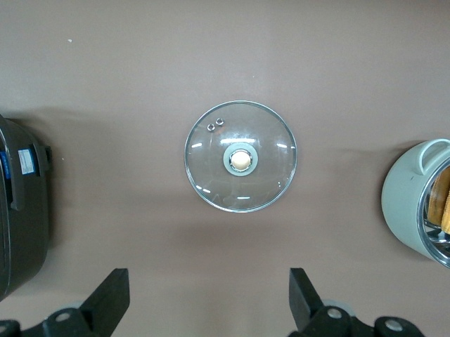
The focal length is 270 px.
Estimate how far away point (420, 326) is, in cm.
65.0
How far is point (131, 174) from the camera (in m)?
0.596
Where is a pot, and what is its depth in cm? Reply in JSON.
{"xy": [405, 210], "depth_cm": 51.0}
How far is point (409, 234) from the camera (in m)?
0.515
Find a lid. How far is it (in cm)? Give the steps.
Pixel: (240, 155)
Edge pixels: (240, 100), (240, 212)
Span in pixels = 212 - 100 = 112 px
Actual span: about 24.1 cm
Distance = focal length * actual span / span in pixels = 270 * 24.1 / 112 = 58.1 cm
